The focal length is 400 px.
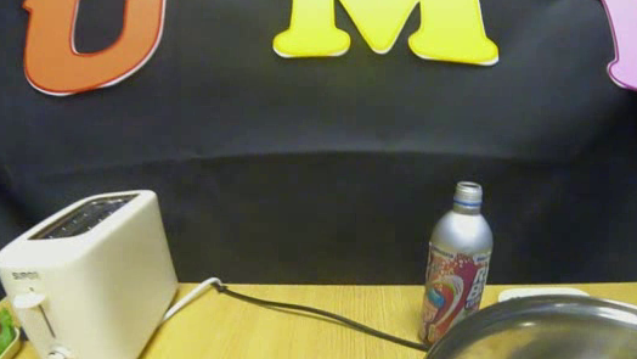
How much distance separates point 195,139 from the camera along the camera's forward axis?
0.56 m

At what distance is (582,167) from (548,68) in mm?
189

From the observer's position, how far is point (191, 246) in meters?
0.58

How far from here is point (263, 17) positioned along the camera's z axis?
0.54 meters

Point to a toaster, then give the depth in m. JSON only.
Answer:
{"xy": [88, 284], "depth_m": 0.280}

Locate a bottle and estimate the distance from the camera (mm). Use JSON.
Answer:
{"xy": [456, 265], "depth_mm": 312}

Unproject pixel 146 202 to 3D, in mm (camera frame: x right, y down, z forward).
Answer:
(-197, 21, 418)

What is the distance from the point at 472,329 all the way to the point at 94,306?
0.997 ft

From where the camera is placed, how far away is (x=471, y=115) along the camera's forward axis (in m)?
0.55

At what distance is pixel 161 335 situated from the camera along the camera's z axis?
376 millimetres

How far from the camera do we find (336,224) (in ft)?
1.89

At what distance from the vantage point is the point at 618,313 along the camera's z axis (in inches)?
8.52

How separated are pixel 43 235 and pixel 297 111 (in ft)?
1.24

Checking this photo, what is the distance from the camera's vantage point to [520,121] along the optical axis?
54.0cm

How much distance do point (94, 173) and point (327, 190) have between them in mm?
376

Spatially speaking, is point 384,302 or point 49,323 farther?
point 384,302

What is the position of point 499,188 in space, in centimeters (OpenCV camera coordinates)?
(27.5, 0.3, 55.7)

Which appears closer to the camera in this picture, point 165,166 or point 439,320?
point 439,320
